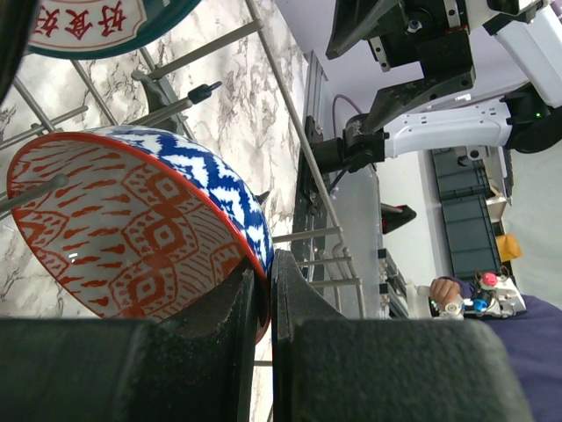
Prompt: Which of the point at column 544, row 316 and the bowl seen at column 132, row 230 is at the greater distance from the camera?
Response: The point at column 544, row 316 sits farther back.

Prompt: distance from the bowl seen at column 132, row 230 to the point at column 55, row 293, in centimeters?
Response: The distance is about 9.9 centimeters.

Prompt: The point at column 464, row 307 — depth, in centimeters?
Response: Depth: 104.3 centimeters.

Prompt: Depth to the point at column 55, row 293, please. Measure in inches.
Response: The point at column 55, row 293 sits about 8.8 inches away.

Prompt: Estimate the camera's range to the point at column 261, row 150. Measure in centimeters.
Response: Approximately 51.0 centimeters.

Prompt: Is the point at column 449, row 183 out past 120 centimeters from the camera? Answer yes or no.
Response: Yes.

